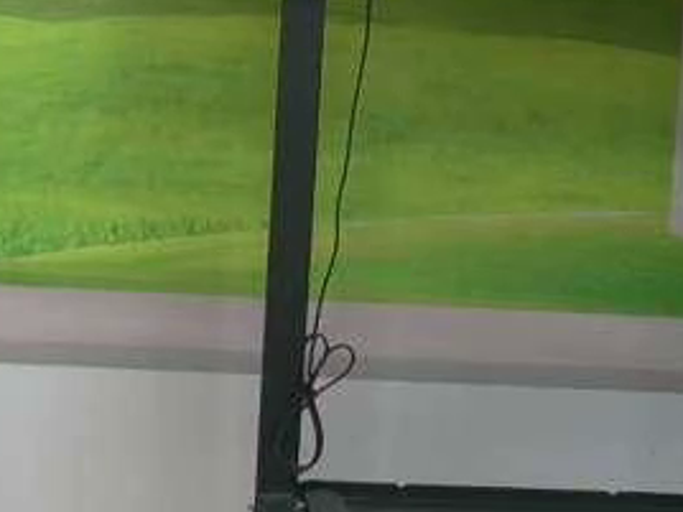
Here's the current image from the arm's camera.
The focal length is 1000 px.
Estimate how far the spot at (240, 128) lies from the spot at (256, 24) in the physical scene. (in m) 0.113 m
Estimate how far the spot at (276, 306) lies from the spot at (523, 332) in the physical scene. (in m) 0.312 m
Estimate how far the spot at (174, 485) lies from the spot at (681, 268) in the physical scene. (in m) 0.616 m
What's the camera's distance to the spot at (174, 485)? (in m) 1.084 m
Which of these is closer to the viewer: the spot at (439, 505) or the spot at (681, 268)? the spot at (439, 505)
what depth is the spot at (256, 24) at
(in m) 1.095 m
